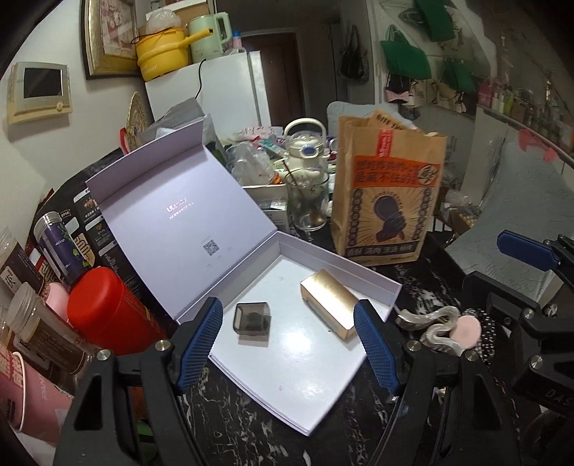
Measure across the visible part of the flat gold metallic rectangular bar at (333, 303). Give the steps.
Real size ≈ 5.4 cm
Edges: (320, 317), (347, 289)
Size in pixels = √((347 - 320)² + (317 - 289)²) = 39 px
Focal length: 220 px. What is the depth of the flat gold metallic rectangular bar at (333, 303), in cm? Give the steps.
Depth = focal length × real size / size in pixels = 220 × 5.4 / 39 = 30.5 cm
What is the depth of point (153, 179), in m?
0.30
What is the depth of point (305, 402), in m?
0.22
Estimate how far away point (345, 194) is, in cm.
28.4
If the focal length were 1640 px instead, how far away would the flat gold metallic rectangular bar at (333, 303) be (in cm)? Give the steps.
Depth = focal length × real size / size in pixels = 1640 × 5.4 / 39 = 227.1 cm
